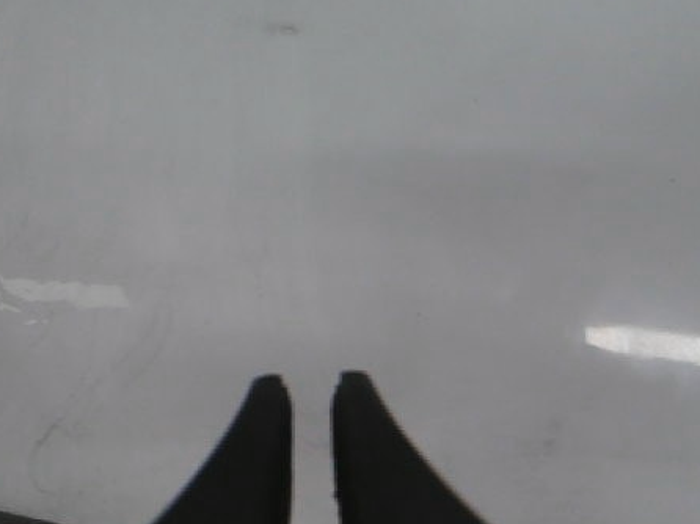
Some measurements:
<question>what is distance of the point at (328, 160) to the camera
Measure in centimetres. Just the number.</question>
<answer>25.8</answer>
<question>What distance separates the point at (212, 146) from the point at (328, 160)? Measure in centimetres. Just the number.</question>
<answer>4.3</answer>
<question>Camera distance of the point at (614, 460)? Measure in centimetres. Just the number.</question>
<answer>23.8</answer>
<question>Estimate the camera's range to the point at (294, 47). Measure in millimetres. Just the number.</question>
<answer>261</answer>
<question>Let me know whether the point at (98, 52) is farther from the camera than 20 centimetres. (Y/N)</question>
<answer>Y.</answer>
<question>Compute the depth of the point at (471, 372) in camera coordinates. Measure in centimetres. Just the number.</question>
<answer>24.7</answer>
